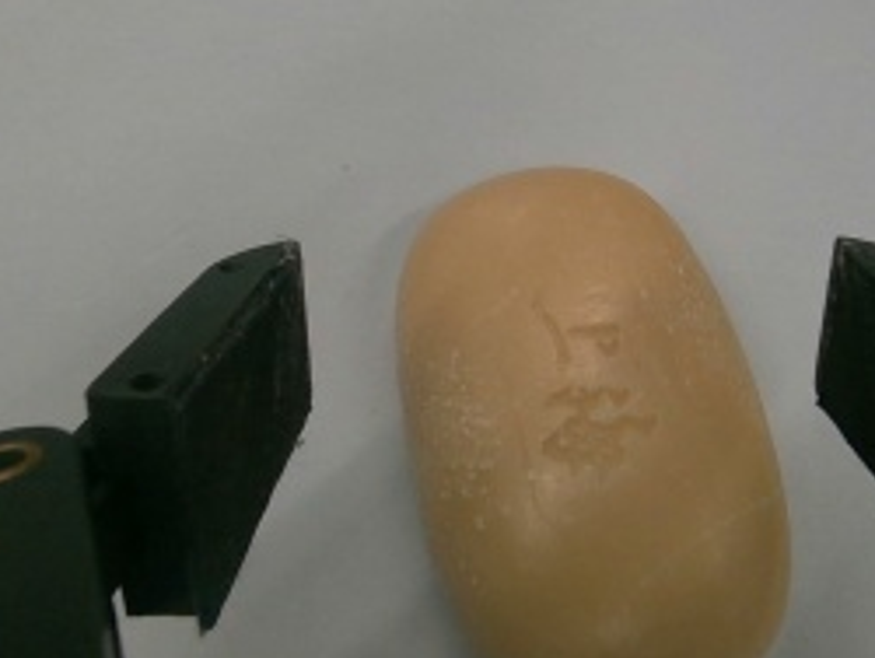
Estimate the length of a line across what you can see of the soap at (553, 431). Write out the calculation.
Real size ≈ 5.8 cm
Endpoints: (411, 457), (759, 394)
Size in the image = √((759 − 411)² + (457 − 394)²) = 354 px
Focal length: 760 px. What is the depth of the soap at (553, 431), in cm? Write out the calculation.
Depth = focal length × real size / size in the image = 760 × 5.8 / 354 = 12.5 cm
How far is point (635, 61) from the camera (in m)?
0.18
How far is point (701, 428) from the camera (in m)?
0.12
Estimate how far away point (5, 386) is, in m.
0.14
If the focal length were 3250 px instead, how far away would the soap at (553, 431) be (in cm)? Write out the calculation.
Depth = focal length × real size / size in the image = 3250 × 5.8 / 354 = 53.2 cm
